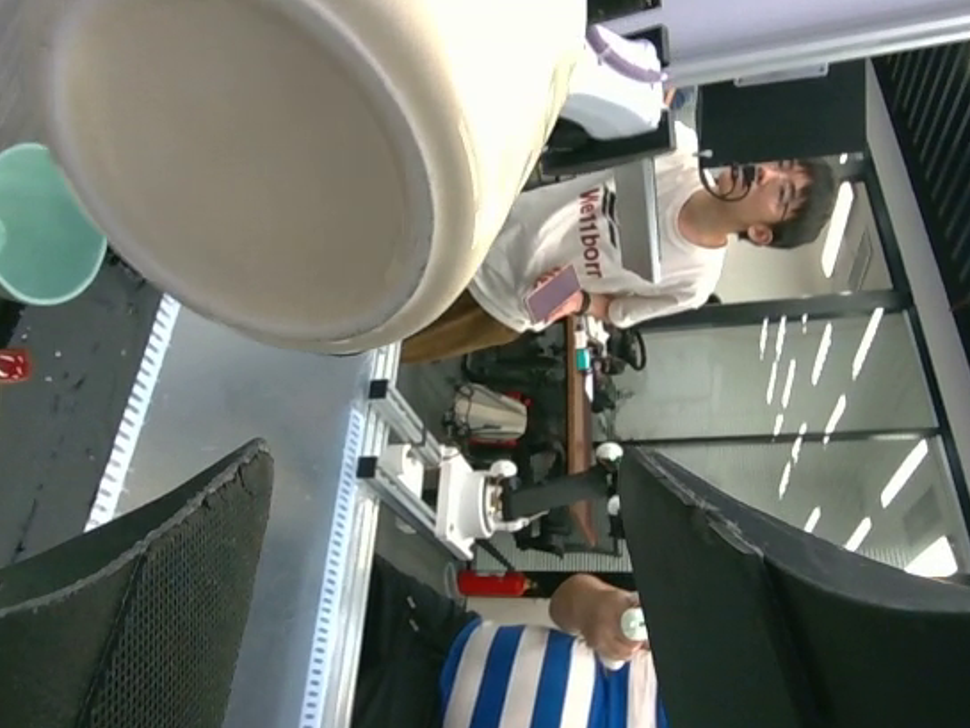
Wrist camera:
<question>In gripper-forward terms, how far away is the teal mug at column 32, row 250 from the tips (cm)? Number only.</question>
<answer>24</answer>
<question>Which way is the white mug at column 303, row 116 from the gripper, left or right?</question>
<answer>left</answer>
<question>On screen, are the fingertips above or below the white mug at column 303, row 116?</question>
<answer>Below</answer>
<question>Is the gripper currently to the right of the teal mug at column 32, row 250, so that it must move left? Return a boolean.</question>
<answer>True</answer>
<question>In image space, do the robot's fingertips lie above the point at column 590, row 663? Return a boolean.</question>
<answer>True</answer>
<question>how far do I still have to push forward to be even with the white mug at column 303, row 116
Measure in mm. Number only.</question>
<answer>16</answer>
